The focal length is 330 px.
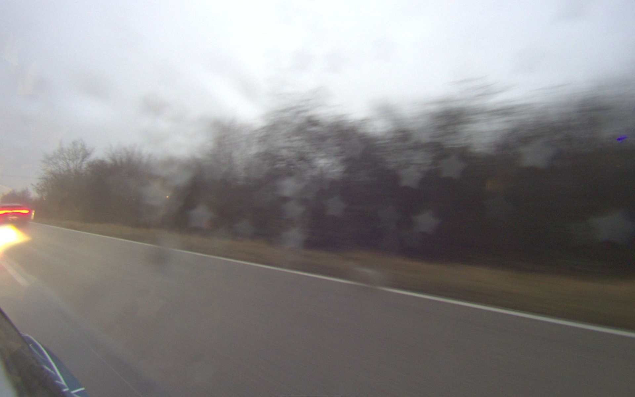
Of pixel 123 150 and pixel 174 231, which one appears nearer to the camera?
pixel 174 231

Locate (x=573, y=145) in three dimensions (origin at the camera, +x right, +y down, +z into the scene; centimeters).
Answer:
(603, -117, 762)

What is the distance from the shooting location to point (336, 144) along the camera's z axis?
13152mm

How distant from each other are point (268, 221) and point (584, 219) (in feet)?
35.4

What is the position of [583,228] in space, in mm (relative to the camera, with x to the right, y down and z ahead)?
(5843, 642, 7115)

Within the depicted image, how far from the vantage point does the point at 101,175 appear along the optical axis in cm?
3095

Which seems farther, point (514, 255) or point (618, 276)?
point (514, 255)

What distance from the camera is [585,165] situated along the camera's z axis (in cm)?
783

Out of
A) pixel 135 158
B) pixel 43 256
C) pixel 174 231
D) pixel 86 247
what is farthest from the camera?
pixel 135 158

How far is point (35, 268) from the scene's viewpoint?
7.93 m

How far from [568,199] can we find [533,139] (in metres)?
1.56

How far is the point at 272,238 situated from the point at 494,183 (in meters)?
7.84

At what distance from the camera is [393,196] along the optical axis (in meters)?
11.5

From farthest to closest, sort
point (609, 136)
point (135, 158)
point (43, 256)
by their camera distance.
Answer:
point (135, 158)
point (43, 256)
point (609, 136)

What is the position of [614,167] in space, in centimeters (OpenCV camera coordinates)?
(672, -64, 734)

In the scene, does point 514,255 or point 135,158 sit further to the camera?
point 135,158

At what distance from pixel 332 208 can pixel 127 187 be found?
22816mm

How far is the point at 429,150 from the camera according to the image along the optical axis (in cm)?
1062

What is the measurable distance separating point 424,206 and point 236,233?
28.4ft

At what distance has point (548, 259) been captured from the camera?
796 cm

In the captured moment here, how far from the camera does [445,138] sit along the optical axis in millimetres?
10060

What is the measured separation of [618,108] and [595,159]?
1.40 meters

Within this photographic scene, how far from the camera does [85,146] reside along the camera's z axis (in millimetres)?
60535
